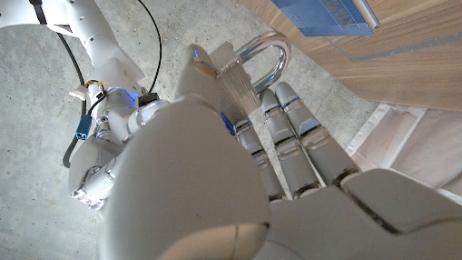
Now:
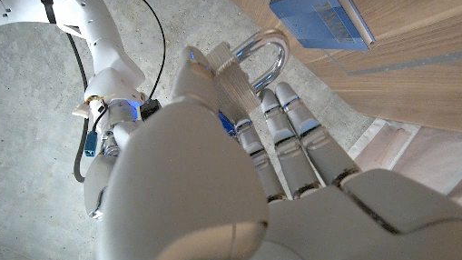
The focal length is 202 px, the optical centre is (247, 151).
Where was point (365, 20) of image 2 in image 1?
[369, 4]
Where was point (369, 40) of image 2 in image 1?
[374, 24]
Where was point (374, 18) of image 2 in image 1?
[378, 1]
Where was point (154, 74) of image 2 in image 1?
[154, 73]
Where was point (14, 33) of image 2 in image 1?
[11, 41]
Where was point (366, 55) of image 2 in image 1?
[370, 39]
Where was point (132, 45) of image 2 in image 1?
[130, 45]
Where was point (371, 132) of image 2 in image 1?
[376, 117]
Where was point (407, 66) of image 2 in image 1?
[414, 49]
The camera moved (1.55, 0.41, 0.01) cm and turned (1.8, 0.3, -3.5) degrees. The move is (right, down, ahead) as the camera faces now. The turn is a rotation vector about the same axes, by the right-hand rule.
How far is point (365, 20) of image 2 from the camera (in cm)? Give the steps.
Match in image 1: (369, 4)
Lens distortion: small, but non-square pixels can throw off triangulation
Estimated depth ≈ 40.3 cm
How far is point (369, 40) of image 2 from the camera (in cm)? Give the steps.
Match in image 1: (374, 24)
Lens distortion: small, but non-square pixels can throw off triangulation
Estimated depth ≈ 42.9 cm
